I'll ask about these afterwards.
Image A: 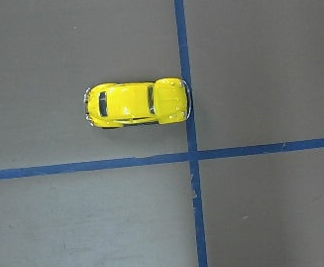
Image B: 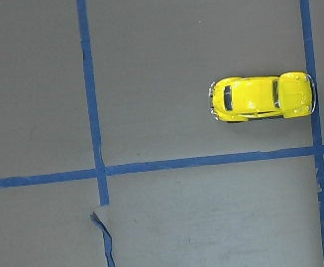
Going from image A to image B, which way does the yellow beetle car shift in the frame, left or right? right
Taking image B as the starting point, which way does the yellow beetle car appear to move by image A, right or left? left
